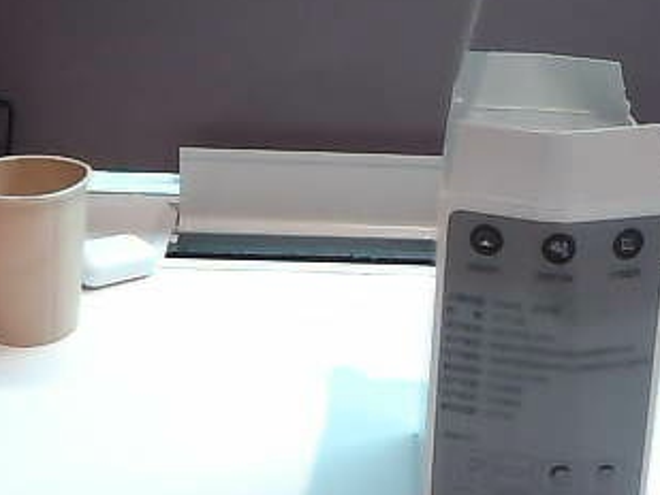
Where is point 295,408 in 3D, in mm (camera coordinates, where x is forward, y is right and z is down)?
(502, -18, 82)

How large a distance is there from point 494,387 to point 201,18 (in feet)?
1.594

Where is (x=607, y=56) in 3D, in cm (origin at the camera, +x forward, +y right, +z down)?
(75.7, 21.8, -15.0)

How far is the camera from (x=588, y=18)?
2.442ft

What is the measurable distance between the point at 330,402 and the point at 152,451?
97mm

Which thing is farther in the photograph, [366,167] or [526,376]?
[366,167]

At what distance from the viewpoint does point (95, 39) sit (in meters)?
0.739

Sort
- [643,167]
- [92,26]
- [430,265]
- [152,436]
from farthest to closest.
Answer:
[92,26] → [430,265] → [152,436] → [643,167]

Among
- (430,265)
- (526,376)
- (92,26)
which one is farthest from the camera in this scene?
(92,26)

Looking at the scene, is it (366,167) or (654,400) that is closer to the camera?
(654,400)

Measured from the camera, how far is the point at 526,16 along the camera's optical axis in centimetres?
74.2

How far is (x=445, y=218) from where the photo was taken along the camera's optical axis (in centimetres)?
31.4

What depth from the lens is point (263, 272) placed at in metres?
0.660

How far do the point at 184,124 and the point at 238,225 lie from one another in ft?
0.317

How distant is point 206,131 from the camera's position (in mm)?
772

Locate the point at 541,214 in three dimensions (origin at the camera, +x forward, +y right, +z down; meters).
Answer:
(0.305, 0.066, -0.011)

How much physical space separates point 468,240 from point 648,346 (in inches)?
2.75

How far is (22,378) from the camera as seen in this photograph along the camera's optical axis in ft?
1.692

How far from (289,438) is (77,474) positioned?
3.94 inches

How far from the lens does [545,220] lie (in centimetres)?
30.6

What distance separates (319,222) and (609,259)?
1.489 feet

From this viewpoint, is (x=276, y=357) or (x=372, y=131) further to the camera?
(x=372, y=131)

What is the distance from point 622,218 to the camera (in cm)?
30.6
